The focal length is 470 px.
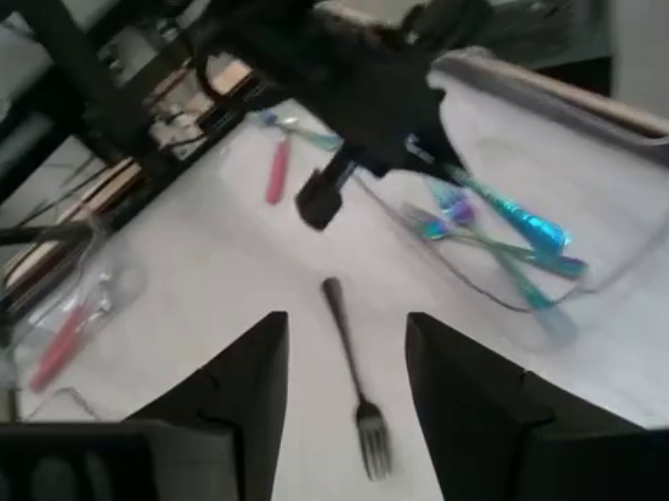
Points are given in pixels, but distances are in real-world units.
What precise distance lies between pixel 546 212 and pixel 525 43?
2.151 feet

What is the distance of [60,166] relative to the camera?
923mm

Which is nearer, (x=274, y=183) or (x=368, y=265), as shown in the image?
(x=368, y=265)

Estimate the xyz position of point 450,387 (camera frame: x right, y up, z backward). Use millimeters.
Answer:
(20, -24, -81)

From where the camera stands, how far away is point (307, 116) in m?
0.679

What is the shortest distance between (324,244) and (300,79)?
0.867ft

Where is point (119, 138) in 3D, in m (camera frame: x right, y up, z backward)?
(-0.320, 0.167, -0.671)

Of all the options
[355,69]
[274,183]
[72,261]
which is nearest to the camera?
[355,69]

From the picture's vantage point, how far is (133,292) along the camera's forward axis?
634mm

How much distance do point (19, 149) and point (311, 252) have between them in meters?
0.791

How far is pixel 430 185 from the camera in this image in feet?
1.721

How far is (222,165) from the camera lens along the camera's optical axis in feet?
2.312

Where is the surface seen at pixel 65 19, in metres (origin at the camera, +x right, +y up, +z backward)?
(-0.327, 0.281, -0.540)

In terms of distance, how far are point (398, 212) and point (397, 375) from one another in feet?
0.607

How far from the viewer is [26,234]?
0.652m

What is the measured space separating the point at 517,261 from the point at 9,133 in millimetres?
1095

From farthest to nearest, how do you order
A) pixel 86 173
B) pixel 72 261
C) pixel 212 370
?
pixel 86 173 → pixel 72 261 → pixel 212 370

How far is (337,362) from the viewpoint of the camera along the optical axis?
1.492 feet

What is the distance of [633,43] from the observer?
153.3 cm

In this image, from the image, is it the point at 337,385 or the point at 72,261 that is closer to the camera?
the point at 337,385

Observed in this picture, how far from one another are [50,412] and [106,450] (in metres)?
0.674

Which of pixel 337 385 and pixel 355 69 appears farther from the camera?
pixel 337 385

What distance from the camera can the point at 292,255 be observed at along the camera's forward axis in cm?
55.3
